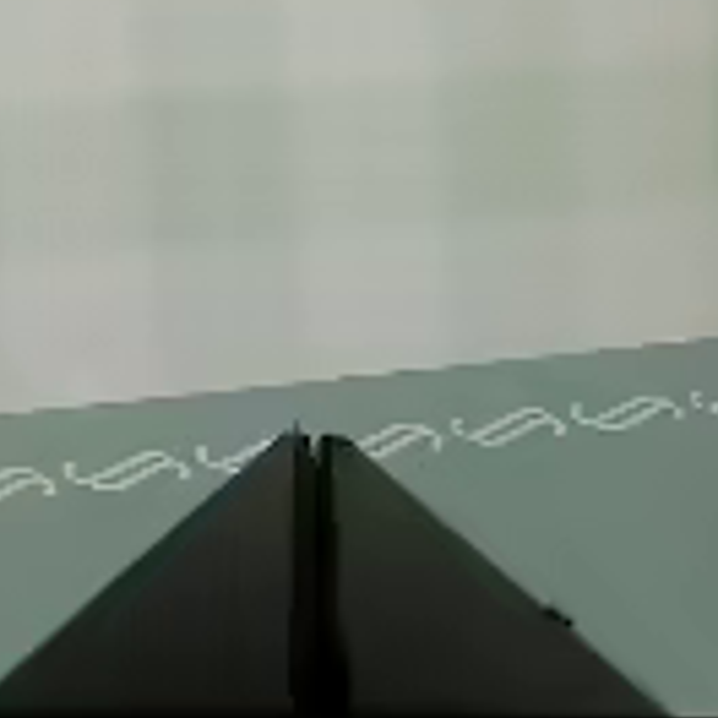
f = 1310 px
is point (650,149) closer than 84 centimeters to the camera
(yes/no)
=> yes
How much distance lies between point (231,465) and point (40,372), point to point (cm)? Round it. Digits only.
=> 6
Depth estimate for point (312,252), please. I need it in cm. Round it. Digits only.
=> 35
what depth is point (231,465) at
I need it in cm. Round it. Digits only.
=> 35
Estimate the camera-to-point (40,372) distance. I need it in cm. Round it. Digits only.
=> 34
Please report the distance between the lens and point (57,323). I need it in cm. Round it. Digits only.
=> 34
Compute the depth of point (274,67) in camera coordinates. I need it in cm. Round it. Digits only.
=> 34
